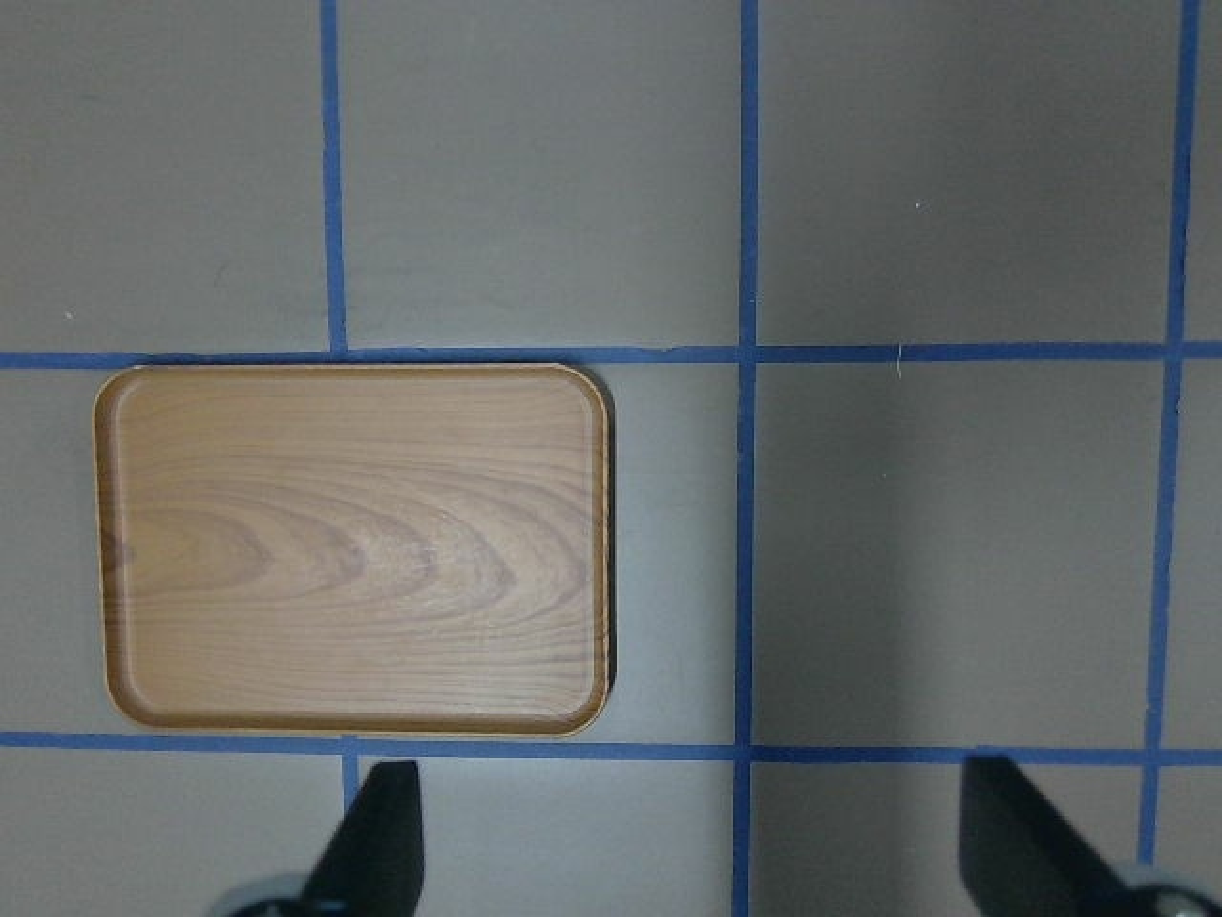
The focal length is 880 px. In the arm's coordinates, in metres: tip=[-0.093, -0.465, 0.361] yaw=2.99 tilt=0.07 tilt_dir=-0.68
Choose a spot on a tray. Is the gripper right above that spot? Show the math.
Tray: at (352, 543)
Going straight down, the gripper lands at: (672, 513)
Gap right in the picture ≈ -0.194 m
Gap up in the picture ≈ -0.017 m
Picture right, in the arm's axes = (cos(yaw), sin(yaw)) = (cos(2.99), sin(2.99)) = (-0.989, 0.151)
Picture up, in the arm's axes = (-sin(yaw), cos(yaw)) = (-0.151, -0.989)
Move = gap right × picture right + gap up × picture up = -0.194 × (-0.989, 0.151) + (-0.017) × (-0.151, -0.989) = (0.194, -0.012) m
New position = tip + move = (-0.093, -0.465) + (0.194, -0.012) = (0.101, -0.477) m
Length of the move = √(0.194² + (-0.012)²) = 0.194 m
Lined up (within 0.02 m)? 0.194 ≥ 0.02, so no
